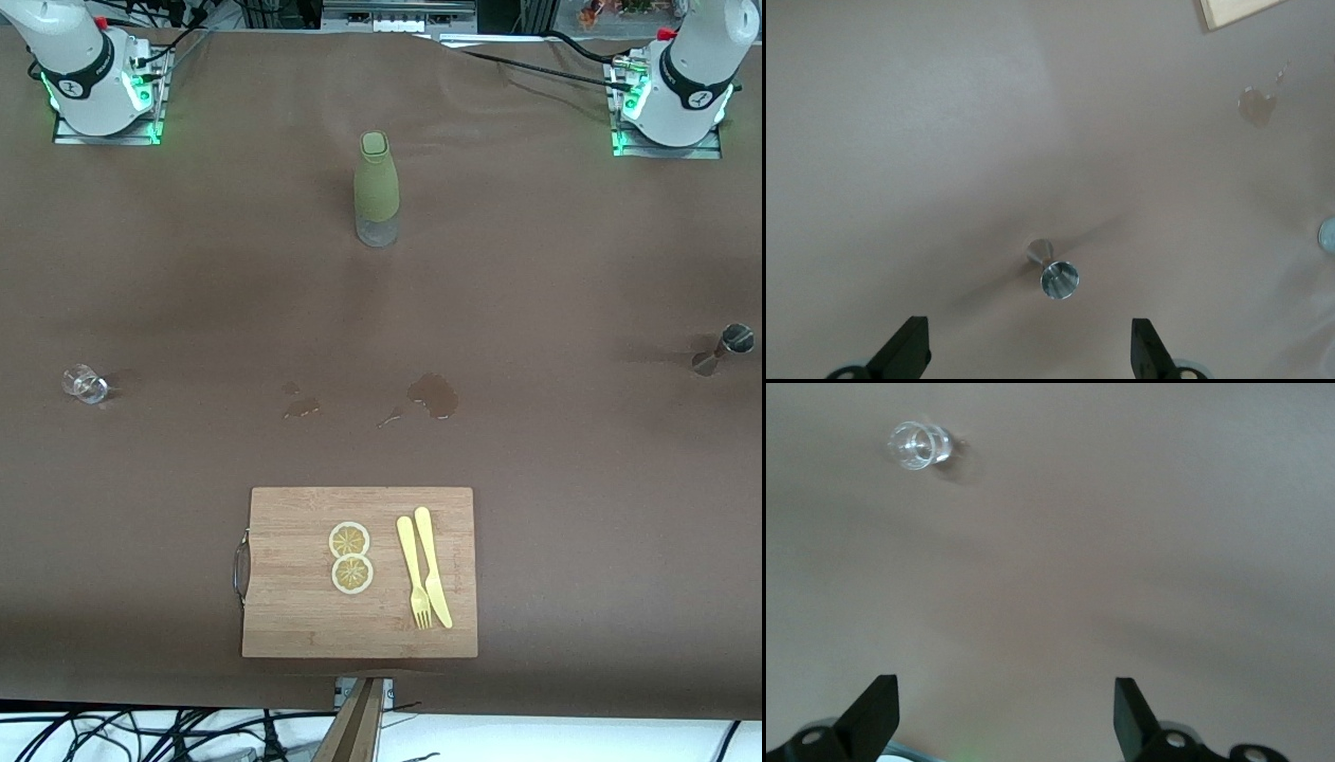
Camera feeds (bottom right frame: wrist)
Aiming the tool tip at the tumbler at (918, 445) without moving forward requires 0.124 meters left and 0.152 meters up.
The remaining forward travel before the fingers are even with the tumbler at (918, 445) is 0.294 meters.
